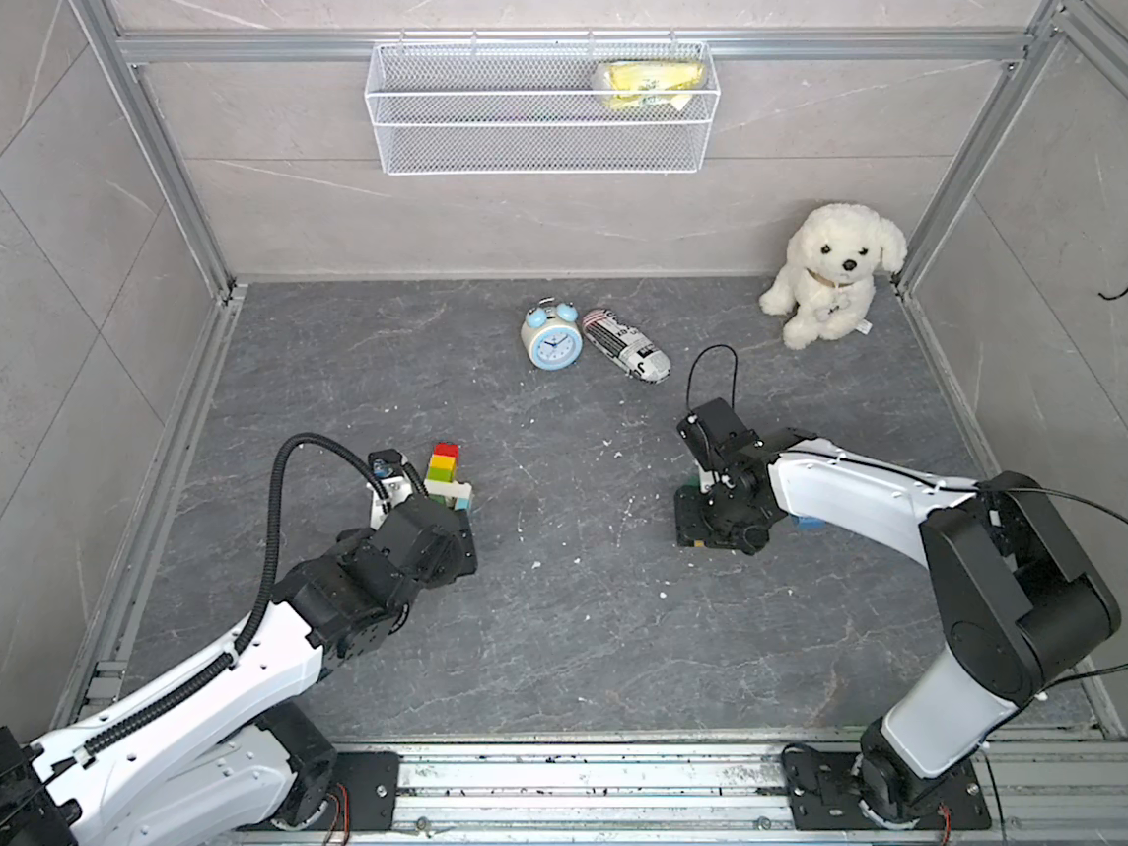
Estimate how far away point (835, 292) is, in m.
1.07
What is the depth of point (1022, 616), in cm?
46.4
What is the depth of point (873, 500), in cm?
56.1
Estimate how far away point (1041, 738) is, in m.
0.80
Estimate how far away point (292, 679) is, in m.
0.53
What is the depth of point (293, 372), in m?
1.11
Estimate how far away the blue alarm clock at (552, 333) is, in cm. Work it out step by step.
Actual size ≈ 11.7 cm
Endpoints: (552, 295), (552, 371)
Apparent size = 371 - 295 = 76 px
Focal length ≈ 720 px
Depth = focal length × actual size / apparent size = 720 × 11.7 / 76 = 110.8 cm
